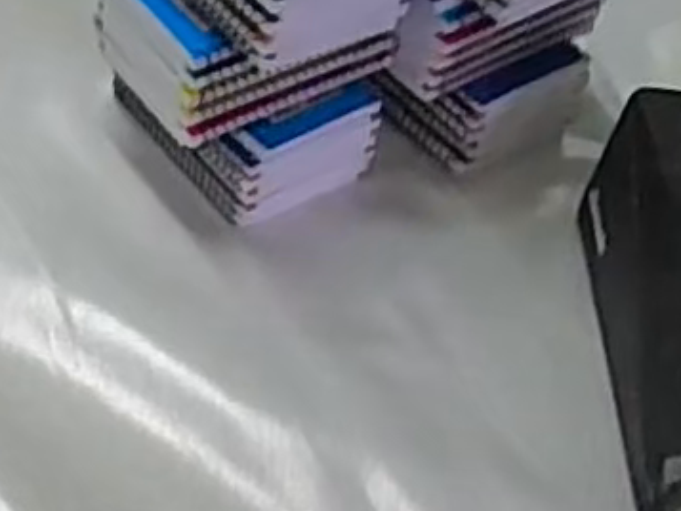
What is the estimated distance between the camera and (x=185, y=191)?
2.067 feet

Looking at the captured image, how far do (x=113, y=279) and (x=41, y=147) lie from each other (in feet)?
0.352

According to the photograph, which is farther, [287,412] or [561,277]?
[561,277]

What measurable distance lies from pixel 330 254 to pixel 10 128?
19.3 cm

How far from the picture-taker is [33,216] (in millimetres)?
597

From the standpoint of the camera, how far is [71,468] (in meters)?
0.506

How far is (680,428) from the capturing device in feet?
1.723

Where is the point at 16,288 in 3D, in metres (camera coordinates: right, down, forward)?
(-0.156, 0.017, 0.559)

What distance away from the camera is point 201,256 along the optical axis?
23.45 inches

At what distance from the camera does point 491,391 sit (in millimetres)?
580

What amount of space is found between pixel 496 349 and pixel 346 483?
0.409 feet

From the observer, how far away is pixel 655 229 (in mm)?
564

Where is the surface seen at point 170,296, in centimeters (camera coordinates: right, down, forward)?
(-8.3, 2.0, 57.3)

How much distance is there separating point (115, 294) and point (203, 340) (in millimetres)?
50

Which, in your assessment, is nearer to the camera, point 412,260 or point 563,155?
point 412,260

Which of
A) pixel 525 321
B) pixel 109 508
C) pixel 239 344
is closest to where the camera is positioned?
pixel 109 508

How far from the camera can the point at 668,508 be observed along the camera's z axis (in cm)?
53.0

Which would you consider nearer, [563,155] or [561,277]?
[561,277]

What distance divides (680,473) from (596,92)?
30.7 cm

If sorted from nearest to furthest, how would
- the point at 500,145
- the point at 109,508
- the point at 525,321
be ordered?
1. the point at 109,508
2. the point at 525,321
3. the point at 500,145

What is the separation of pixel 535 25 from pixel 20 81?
29.3 cm

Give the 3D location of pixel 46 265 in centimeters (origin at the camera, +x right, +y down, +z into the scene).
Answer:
(-14.5, 0.6, 57.5)

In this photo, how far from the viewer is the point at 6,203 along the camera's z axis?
1.967ft
